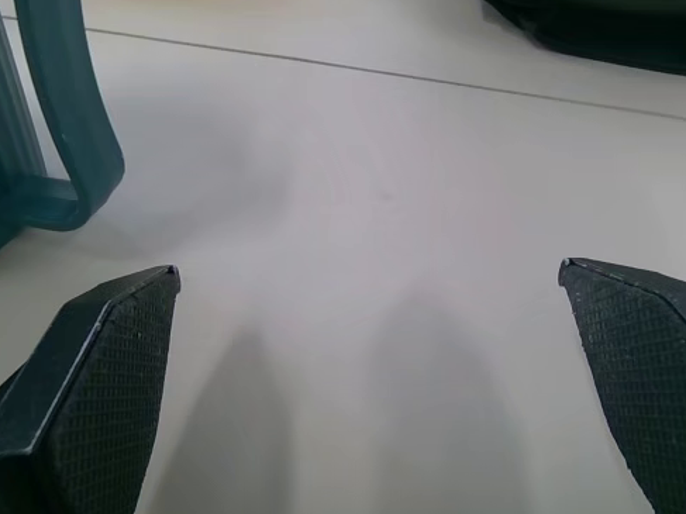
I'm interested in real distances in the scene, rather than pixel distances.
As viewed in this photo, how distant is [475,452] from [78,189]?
10.6cm

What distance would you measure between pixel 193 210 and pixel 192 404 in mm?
66

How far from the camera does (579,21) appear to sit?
0.28 m

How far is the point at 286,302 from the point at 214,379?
0.094 ft

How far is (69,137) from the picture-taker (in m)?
0.12

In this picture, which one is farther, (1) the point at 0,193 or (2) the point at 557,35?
(2) the point at 557,35

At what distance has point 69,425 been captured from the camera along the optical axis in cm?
5.9

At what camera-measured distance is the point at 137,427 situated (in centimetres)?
7.6

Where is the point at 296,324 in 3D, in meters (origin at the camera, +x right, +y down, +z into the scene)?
(-0.011, 0.017, 0.136)

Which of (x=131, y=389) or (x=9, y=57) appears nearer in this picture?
(x=131, y=389)

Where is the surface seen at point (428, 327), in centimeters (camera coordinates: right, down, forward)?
(2.1, 1.8, 14.0)

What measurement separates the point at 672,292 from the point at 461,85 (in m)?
0.20

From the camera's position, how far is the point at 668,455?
7.2cm

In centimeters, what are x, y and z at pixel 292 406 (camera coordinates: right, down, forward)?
(-1.1, 3.2, 12.0)

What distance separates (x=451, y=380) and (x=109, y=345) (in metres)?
0.08

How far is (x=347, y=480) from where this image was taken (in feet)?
0.36

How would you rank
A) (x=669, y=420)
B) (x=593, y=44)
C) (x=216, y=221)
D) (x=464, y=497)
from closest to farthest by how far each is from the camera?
(x=669, y=420) → (x=464, y=497) → (x=216, y=221) → (x=593, y=44)

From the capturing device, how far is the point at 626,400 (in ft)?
0.27

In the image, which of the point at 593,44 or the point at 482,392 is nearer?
the point at 482,392

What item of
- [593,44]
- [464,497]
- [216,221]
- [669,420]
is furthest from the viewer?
[593,44]

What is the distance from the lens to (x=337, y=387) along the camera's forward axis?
0.12 m

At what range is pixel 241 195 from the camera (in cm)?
17.1

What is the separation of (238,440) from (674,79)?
0.28 meters
